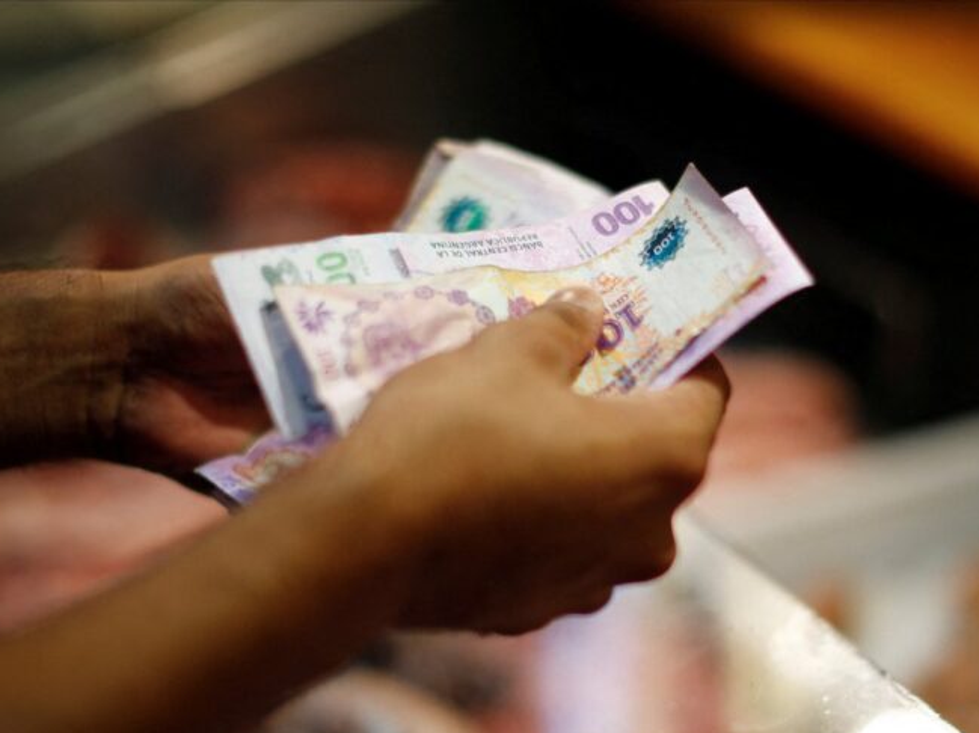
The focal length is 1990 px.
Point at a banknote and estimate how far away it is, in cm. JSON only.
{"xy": [739, 314], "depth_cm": 49.2}
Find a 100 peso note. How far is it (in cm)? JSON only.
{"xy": [469, 302], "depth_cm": 49.8}
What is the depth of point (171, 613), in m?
0.430
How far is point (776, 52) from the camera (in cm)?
86.7
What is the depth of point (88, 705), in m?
0.425
